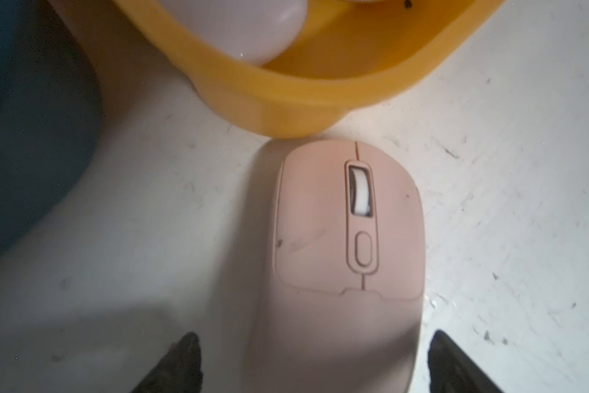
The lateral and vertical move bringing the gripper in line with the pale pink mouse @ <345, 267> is 10 millimeters right and 24 millimeters up.
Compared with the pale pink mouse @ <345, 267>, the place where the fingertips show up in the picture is lower.
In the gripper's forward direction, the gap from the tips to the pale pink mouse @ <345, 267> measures 7 millimeters.
